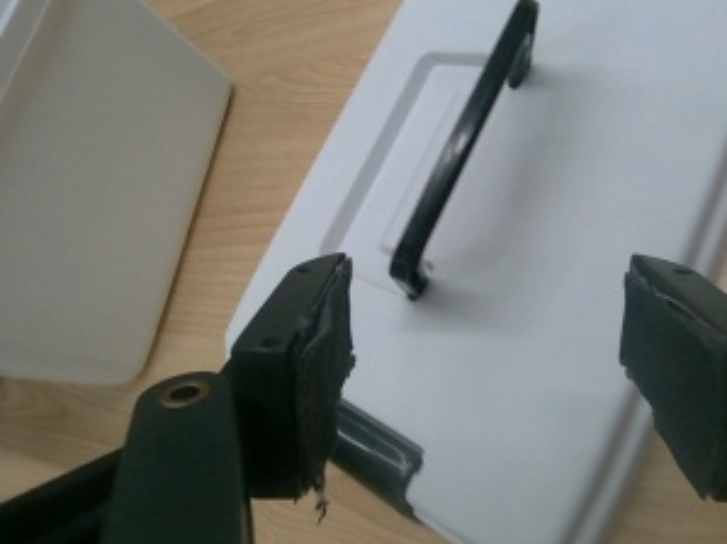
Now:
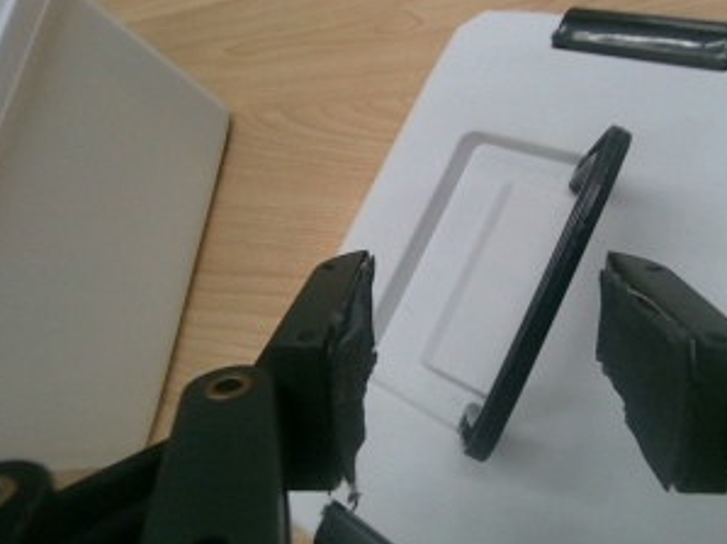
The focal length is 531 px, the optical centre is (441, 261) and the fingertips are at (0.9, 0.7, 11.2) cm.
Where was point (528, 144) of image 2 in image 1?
[474, 55]
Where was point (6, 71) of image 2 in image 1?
[23, 26]
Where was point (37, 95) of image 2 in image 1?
[51, 50]
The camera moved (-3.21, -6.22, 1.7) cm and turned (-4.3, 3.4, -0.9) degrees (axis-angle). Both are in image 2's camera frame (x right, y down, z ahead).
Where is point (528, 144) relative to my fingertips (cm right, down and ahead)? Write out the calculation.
In image 1: (474, 55)
Lens distortion: small
With the camera's turn undone = (474, 55) rotated by (4.3, -3.4, 0.9) degrees = (447, 9)
Parallax in y = 9 - 144 = -135 px
Pixels from centre = 9 - 261 = -252 px
Depth = (focal length * move down - pixels from centre * move ahead) / parallax = (531 * (-6.22) - (-252) * 1.7) / (-135) = (-3302.82 - (-428.4)) / (-135) = -2874.42 / (-135) = 21.3 cm
Right of the camera = (x - centre x) * depth / focal length = (528 - 441) * 21.3 / 531 = 3.5 cm
Down from the camera = (y - centre y) * depth / focal length = (144 - 261) * 21.3 / 531 = -4.7 cm
From the fingertips = (right, down, depth) - fingertips = (3.5, -4.7, 21.3) - (0.9, 0.7, 11.2) = (2.6, -5.4, 10.1) cm
Would the fingertips close on that exact spot? no
